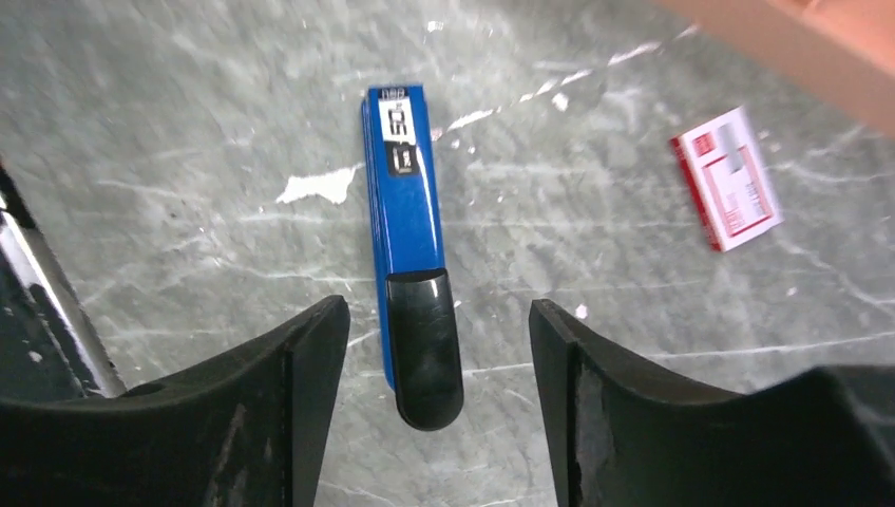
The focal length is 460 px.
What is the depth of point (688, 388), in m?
0.072
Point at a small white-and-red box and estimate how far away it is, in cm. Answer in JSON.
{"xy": [716, 148], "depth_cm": 24.2}
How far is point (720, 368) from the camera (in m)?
0.264
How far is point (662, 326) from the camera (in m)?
0.257
